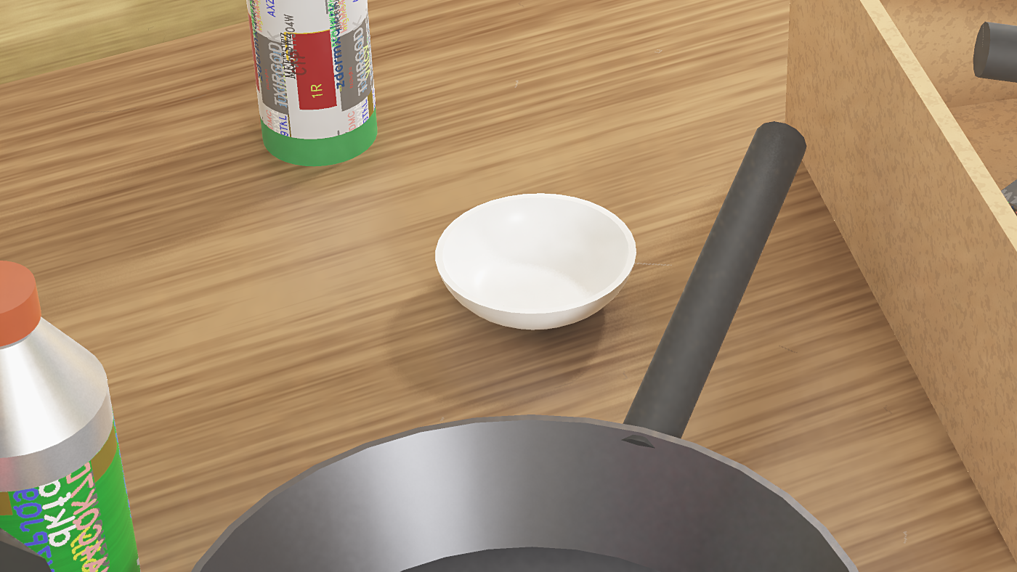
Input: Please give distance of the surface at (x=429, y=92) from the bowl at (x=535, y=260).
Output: 14.8 cm.
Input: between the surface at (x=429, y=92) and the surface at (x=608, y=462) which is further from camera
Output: The surface at (x=429, y=92).
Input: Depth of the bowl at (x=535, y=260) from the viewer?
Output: 104.1 cm.
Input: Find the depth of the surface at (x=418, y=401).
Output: 97.6 cm.
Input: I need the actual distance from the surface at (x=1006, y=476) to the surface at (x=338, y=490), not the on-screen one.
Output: 24.2 cm.
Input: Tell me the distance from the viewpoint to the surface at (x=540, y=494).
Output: 89.9 cm.
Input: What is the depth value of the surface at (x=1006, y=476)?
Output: 88.8 cm.
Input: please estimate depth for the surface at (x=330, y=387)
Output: 98.5 cm.
